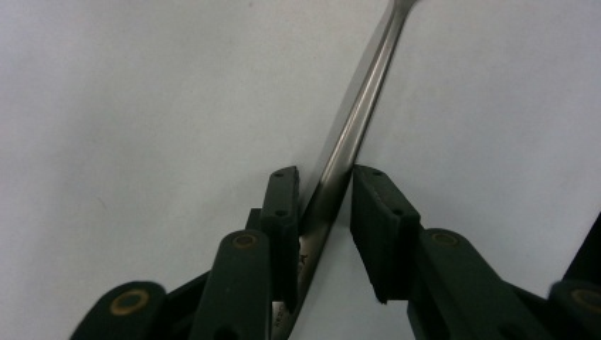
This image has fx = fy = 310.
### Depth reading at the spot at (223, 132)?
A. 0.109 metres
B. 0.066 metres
A

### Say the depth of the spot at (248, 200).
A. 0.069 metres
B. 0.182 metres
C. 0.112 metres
C

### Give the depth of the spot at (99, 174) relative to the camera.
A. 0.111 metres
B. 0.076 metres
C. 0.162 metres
A

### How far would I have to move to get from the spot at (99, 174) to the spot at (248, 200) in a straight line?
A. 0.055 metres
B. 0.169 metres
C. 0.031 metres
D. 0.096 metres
A

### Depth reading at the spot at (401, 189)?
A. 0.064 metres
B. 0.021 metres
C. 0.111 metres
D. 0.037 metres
C

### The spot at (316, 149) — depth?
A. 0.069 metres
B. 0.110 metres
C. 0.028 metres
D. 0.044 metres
B

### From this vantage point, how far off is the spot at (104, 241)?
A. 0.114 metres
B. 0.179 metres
A

